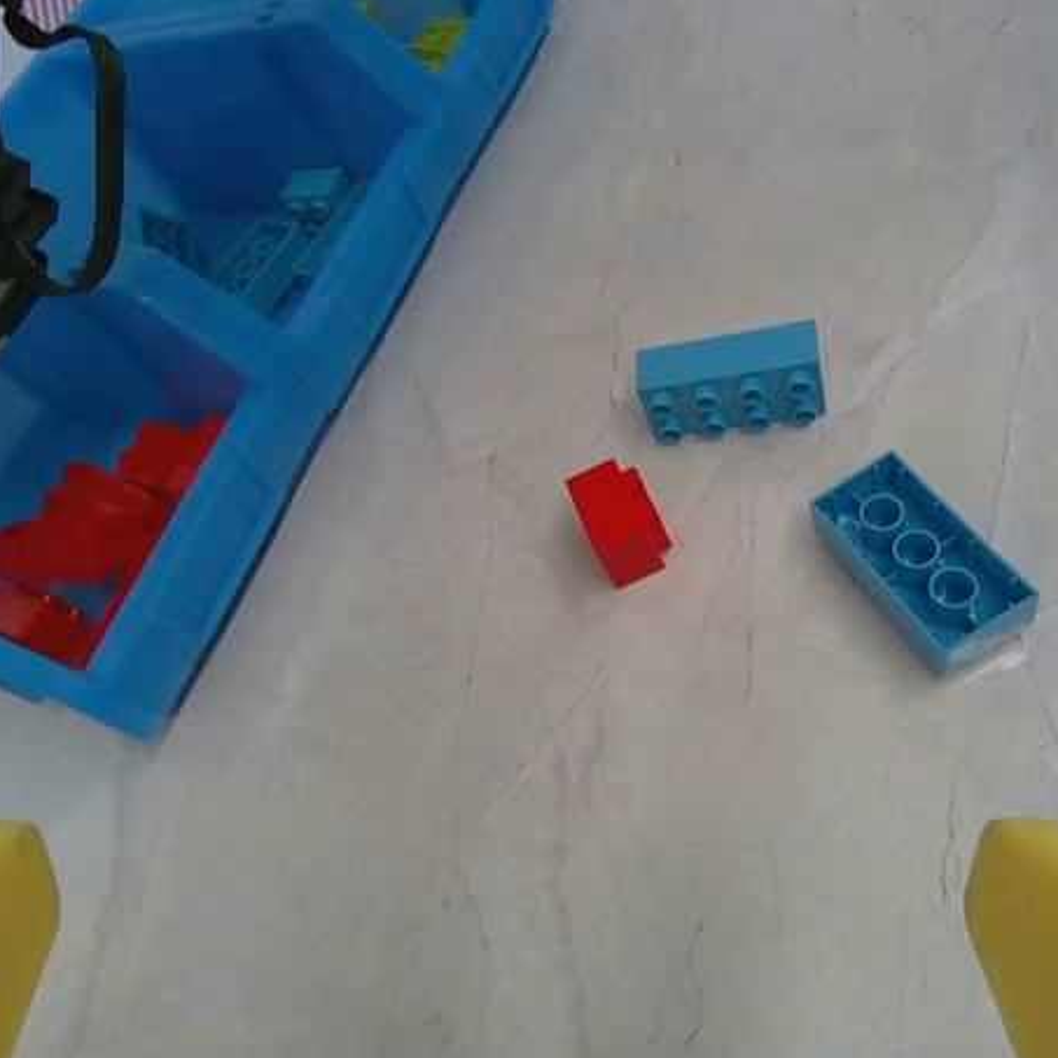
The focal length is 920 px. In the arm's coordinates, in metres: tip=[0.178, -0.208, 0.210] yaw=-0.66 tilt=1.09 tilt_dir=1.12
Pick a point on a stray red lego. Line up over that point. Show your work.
Stray red lego: pixel (617, 521)
Where the gripper would land: (777, 1031)
Offset right in the image: about -0.024 m
Offset up in the image: about 0.150 m
Image right, in the arm's axes = (cos(yaw), sin(yaw)) = (cos(-0.66), sin(-0.66)) = (0.790, -0.613)
Image up, in the arm's axes = (-sin(yaw), cos(yaw)) = (0.613, 0.790)
Move = offset right * image right + offset up * image up = -0.024 * (0.790, -0.613) + 0.150 * (0.613, 0.790) = (0.073, 0.133) m
New position = tip + move = (0.178, -0.208) + (0.073, 0.133) = (0.251, -0.075) m
Length of the move = sqrt(0.073^2 + 0.133^2) = 0.152 m
Lined up already (within 0.02 m)? 0.152 >= 0.02, so no
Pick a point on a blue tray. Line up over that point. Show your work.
Blue tray: pixel (216, 589)
Where the gripper would land: (777, 1031)
Offset right in the image: about -0.185 m
Offset up in the image: about 0.157 m
Image right, in the arm's axes = (cos(yaw), sin(yaw)) = (cos(-0.66), sin(-0.66)) = (0.790, -0.613)
Image up, in the arm's axes = (-sin(yaw), cos(yaw)) = (0.613, 0.790)
Move = offset right * image right + offset up * image up = -0.185 * (0.790, -0.613) + 0.157 * (0.613, 0.790) = (-0.050, 0.237) m
New position = tip + move = (0.178, -0.208) + (-0.050, 0.237) = (0.128, 0.029) m
Length of the move = sqrt((-0.050)^2 + 0.237^2) = 0.242 m
Lined up already (within 0.02 m)? 0.242 >= 0.02, so no
